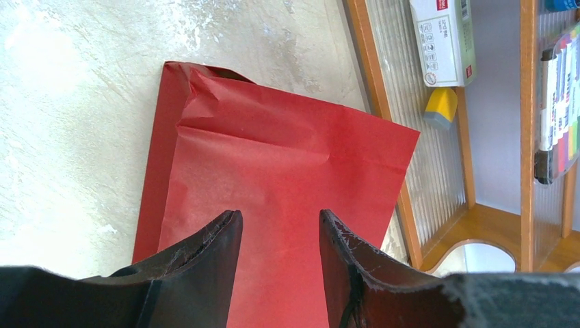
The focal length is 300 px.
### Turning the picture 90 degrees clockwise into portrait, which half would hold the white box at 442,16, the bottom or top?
bottom

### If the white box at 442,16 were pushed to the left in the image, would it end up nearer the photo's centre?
yes

